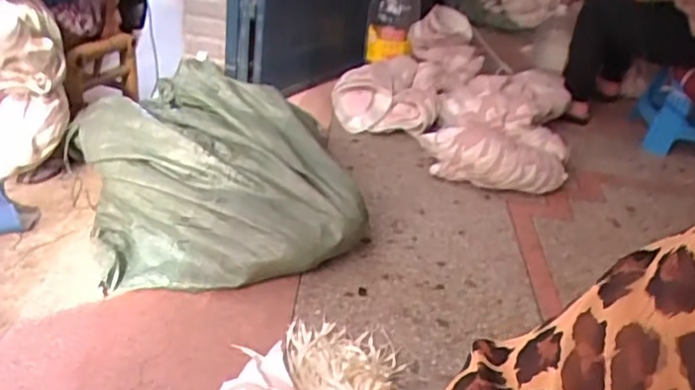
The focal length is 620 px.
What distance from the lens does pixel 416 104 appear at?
222.7 centimetres

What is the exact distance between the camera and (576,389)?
26.3 centimetres

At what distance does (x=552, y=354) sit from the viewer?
0.280 m

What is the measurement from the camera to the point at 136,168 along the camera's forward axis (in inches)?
54.31

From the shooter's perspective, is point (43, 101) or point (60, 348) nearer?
point (60, 348)

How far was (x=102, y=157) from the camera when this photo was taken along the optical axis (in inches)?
55.92

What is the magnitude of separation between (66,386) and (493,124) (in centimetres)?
138.4

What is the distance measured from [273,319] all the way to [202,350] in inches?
6.44

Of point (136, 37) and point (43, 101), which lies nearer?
point (43, 101)

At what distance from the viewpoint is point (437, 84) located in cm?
245.3

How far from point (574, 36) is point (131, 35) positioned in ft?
5.732

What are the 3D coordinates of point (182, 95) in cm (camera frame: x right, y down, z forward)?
(-41.2, -24.9, 154.9)

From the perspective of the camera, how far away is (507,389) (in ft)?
0.949

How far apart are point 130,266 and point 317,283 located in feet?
1.318

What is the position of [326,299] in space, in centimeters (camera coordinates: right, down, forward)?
(-4.6, 22.5, 133.4)

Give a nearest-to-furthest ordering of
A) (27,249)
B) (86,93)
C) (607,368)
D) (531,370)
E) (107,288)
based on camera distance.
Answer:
(607,368) → (531,370) → (107,288) → (27,249) → (86,93)

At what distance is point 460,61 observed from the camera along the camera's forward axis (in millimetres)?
2497

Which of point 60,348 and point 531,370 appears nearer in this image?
point 531,370

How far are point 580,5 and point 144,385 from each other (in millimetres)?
2308

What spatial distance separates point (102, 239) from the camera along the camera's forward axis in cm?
134.5

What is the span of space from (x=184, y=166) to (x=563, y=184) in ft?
3.819

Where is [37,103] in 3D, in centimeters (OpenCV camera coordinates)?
(-72.4, -21.4, 144.4)

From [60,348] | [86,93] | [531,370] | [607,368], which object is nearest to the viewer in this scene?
[607,368]
